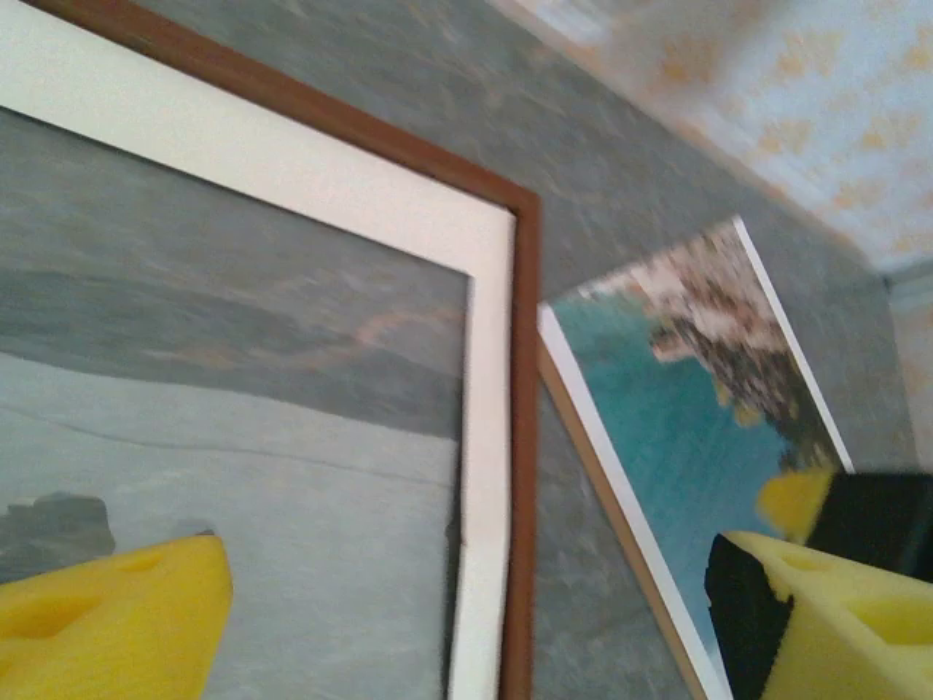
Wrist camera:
Query: Along the gripper's forward direction, how far do the fingertips have left to the sea at column 697, row 467? (Unit: inches)
Result: 10.3
Query: Looking at the gripper, is the sea at column 697, row 467 off to its left or its right?
Result: right
